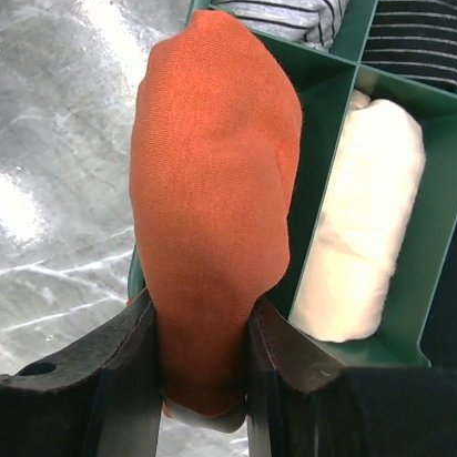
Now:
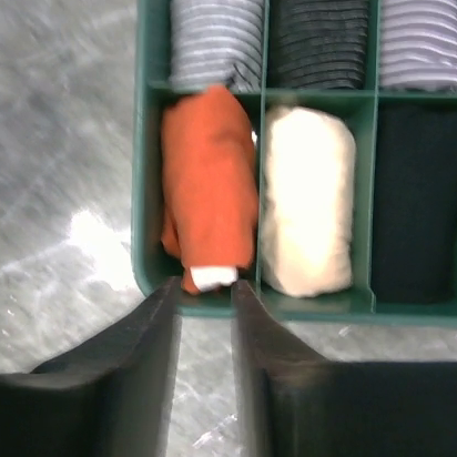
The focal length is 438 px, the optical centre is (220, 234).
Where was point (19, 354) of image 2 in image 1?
out of view
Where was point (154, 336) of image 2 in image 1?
on the gripper
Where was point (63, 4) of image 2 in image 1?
out of view
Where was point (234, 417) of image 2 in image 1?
out of view
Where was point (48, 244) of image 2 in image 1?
out of view
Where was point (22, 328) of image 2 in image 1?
out of view
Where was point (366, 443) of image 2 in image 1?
on the gripper
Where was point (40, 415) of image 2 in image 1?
on the gripper
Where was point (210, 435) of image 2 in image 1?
out of view
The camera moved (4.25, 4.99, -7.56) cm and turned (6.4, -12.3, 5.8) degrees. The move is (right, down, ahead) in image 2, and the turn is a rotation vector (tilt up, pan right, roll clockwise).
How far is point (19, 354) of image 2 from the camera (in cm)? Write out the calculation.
Match in image 1: out of view, so can't triangulate
Estimated depth ~ 31.7 cm
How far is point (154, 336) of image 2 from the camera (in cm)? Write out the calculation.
Match in image 1: it moves with the camera, so can't triangulate
Estimated depth ~ 9.4 cm
